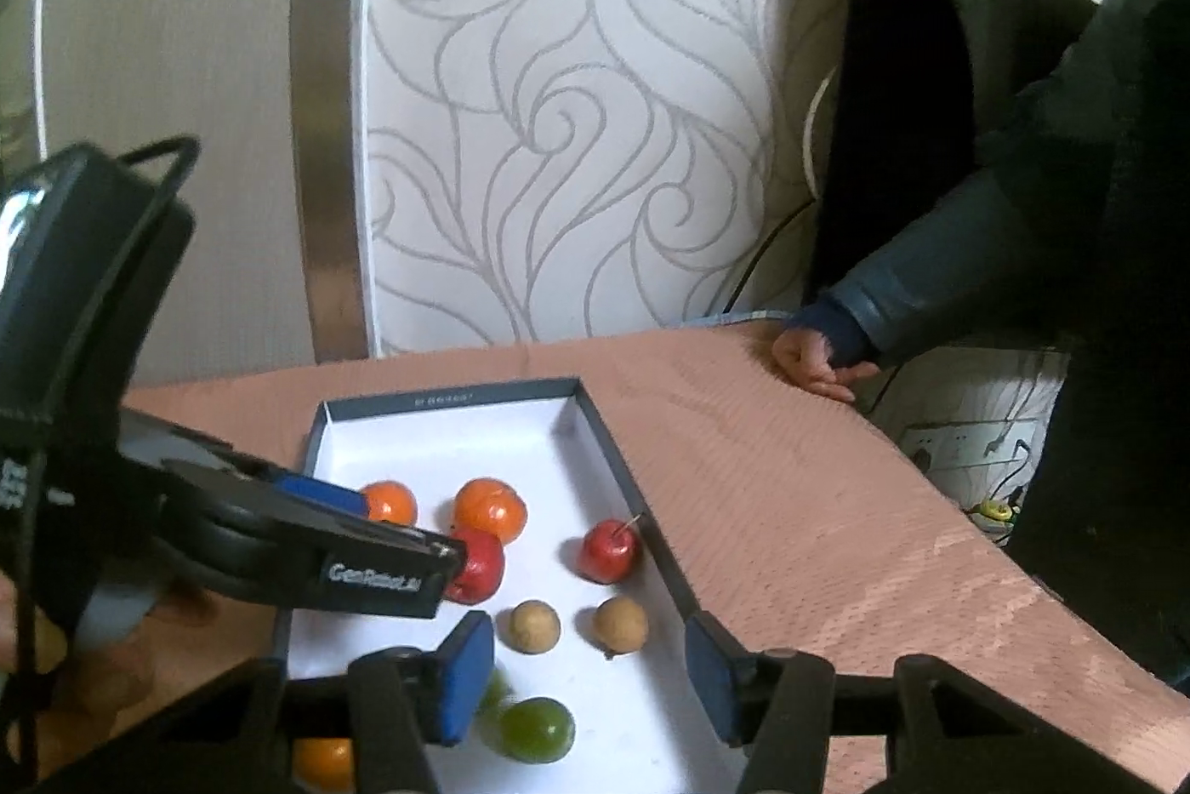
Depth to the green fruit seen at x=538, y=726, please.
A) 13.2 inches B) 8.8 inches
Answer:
B)
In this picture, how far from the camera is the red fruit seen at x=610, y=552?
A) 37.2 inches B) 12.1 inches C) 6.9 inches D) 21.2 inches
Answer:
B)
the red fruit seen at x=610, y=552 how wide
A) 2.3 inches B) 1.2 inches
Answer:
B)
